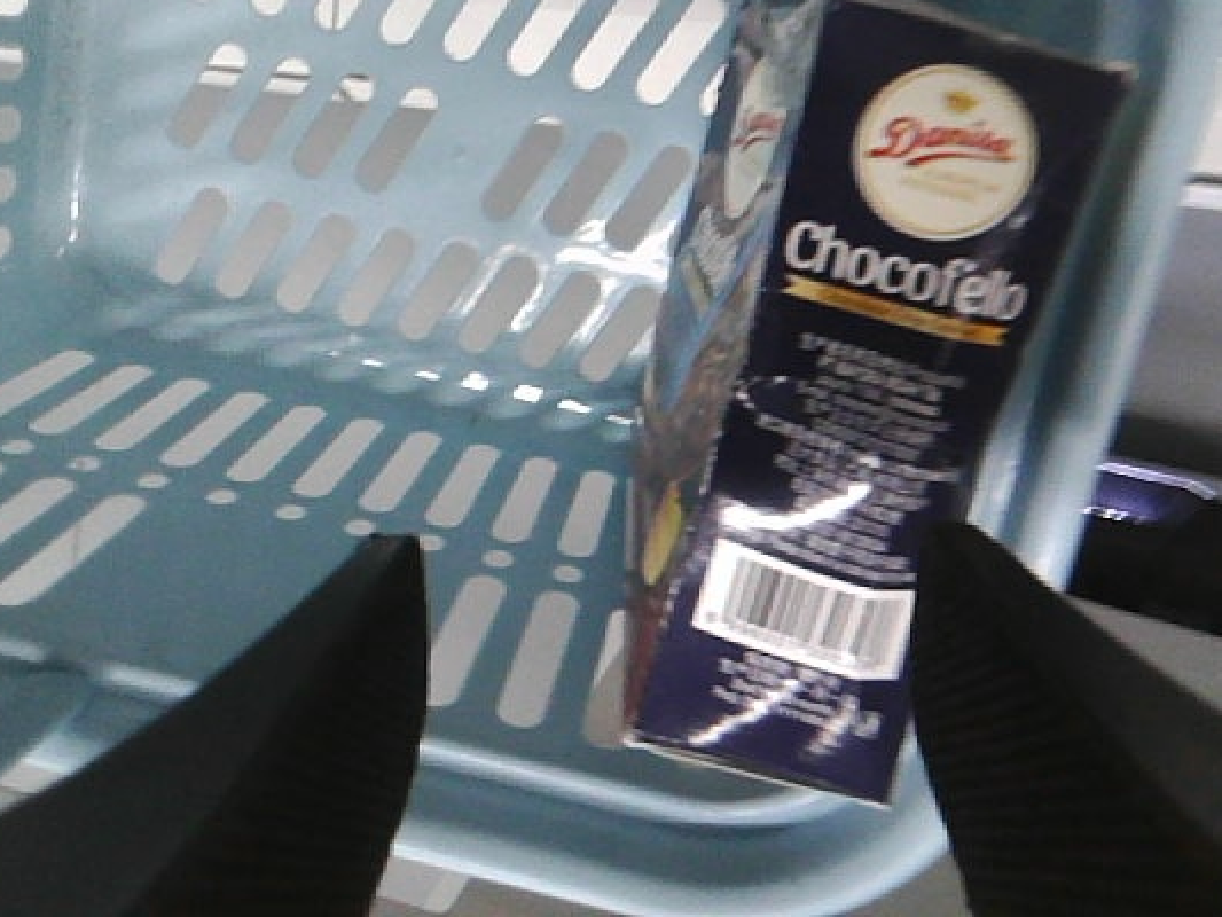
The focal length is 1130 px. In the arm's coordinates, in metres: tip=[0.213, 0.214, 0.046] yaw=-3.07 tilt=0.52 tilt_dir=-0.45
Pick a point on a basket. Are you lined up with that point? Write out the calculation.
Basket: at (1161, 92)
Going straight down, the gripper lands at: (839, 481)
Gap right in the image ≈ 0.041 m
Gap up in the image ≈ 0.059 m
Image right, in the arm's axes = (cos(yaw), sin(yaw)) = (cos(-3.07), sin(-3.07)) = (-0.997, -0.072)
Image up, in the arm's axes = (-sin(yaw), cos(yaw)) = (0.072, -0.997)
Move = gap right * image right + gap up * image up = 0.041 * (-0.997, -0.072) + 0.059 * (0.072, -0.997) = (-0.037, -0.062) m
Target = tip + move = (0.213, 0.214) + (-0.037, -0.062) = (0.176, 0.152) m
Length of the move = sqrt((-0.037)^2 + (-0.062)^2) = 0.072 m
Lined up (within 0.02 m)? 0.072 >= 0.02, so no
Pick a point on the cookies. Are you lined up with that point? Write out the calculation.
Cookies: at (870, 393)
Going straight down, the gripper lands at: (839, 481)
Gap right in the image ≈ 0.004 m
Gap up in the image ≈ 0.014 m
Image right, in the arm's axes = (cos(yaw), sin(yaw)) = (cos(-3.07), sin(-3.07)) = (-0.997, -0.072)
Image up, in the arm's axes = (-sin(yaw), cos(yaw)) = (0.072, -0.997)
Move = gap right * image right + gap up * image up = 0.004 * (-0.997, -0.072) + 0.014 * (0.072, -0.997) = (-0.003, -0.014) m
Target = tip + move = (0.213, 0.214) + (-0.003, -0.014) = (0.210, 0.200) m
Length of the move = sqrt((-0.003)^2 + (-0.014)^2) = 0.014 m
Lined up (within 0.02 m)? 0.014 < 0.02, so yes
